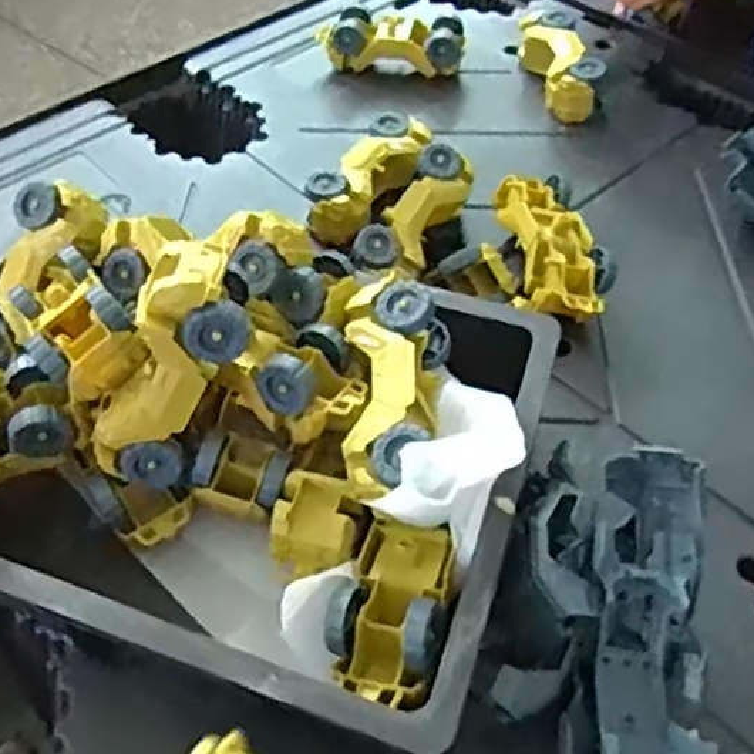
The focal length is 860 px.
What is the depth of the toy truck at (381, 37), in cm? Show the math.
Endpoints: (316, 36), (465, 48)
Actual size ≈ 17.6 cm
Apparent size = √((465 - 316)² + (48 - 36)²) = 149 px
Distance = focal length × actual size / apparent size = 860 × 17.6 / 149 = 101.6 cm
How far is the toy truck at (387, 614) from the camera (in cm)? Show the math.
Endpoints: (408, 525), (373, 702)
Actual size ≈ 10.5 cm
Apparent size = √((408 - 373)² + (702 - 525)²) = 180 px
Distance = focal length × actual size / apparent size = 860 × 10.5 / 180 = 50.2 cm
